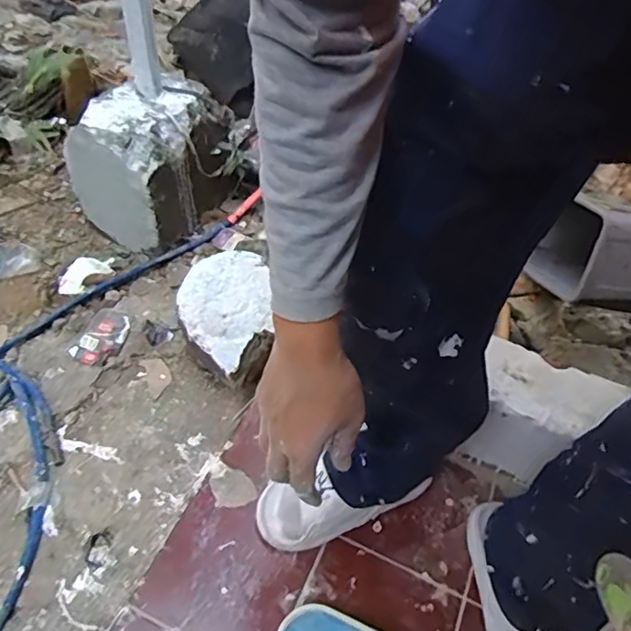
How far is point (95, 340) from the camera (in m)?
1.008
